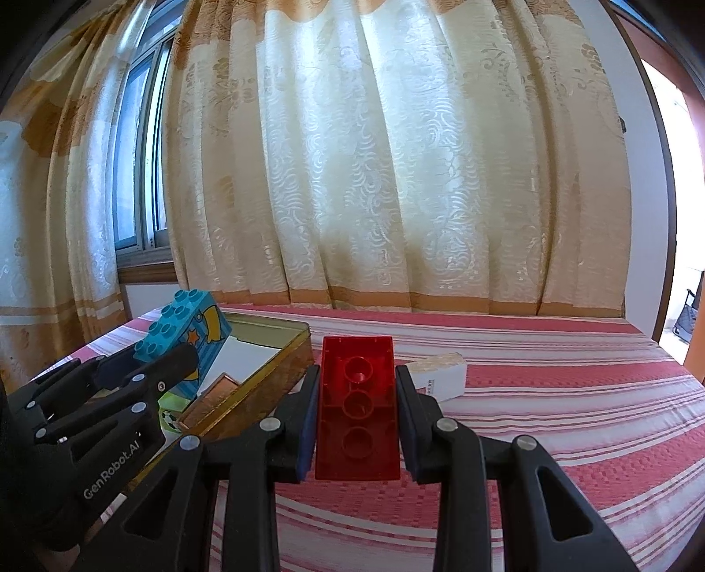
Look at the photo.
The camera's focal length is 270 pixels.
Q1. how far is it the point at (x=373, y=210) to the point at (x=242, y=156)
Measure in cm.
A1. 29.5 cm

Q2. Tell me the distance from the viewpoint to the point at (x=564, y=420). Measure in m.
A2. 0.194 m

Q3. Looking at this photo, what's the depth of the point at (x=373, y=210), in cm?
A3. 44.3 cm

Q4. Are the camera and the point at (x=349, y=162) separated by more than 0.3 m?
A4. yes

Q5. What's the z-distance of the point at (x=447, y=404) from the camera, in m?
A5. 0.251 m

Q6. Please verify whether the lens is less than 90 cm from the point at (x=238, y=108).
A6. yes

